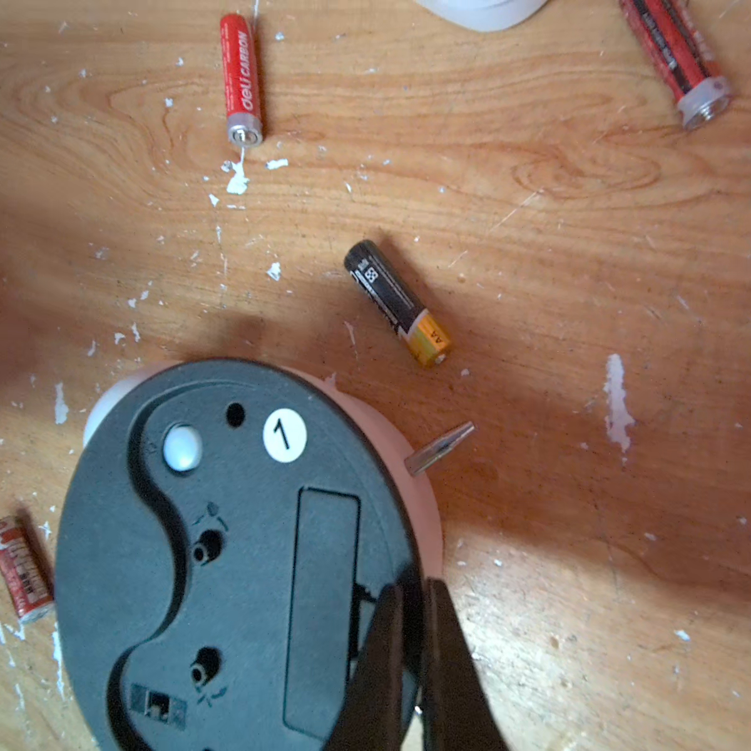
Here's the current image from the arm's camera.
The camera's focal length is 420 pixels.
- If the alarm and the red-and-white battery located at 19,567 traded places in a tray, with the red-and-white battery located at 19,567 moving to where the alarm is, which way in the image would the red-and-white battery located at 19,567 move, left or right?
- Right.
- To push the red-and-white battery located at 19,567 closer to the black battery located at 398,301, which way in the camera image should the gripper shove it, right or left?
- Right.
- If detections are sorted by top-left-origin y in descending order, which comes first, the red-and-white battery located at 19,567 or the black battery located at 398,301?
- The red-and-white battery.
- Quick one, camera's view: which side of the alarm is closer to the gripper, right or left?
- Right.
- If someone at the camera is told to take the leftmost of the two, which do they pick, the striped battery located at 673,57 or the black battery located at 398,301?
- The black battery.
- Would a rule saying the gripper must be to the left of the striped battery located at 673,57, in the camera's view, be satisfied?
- Yes.
